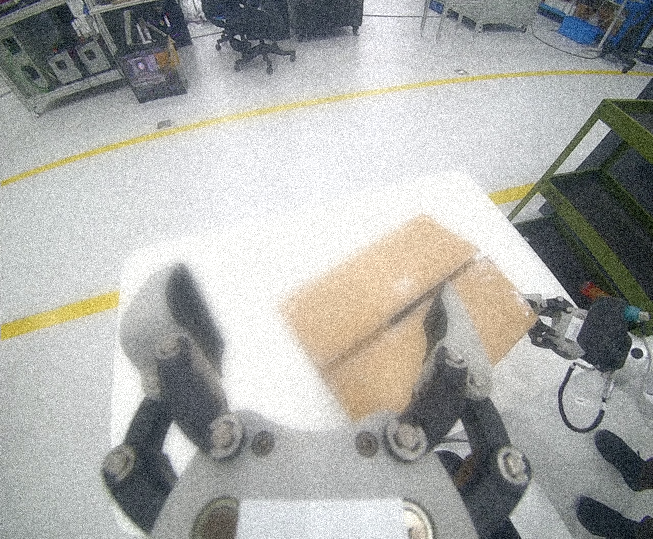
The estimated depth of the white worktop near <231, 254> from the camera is 0.60 m.
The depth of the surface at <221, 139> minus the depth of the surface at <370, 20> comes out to -1.26 m.
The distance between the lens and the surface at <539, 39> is 2.94 m.
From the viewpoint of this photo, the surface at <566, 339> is 0.33 m away.
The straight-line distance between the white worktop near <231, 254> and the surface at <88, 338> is 1.09 m.
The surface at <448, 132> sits 1.85 m from the camera.
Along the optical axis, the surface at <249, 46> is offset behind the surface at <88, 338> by 1.24 m.
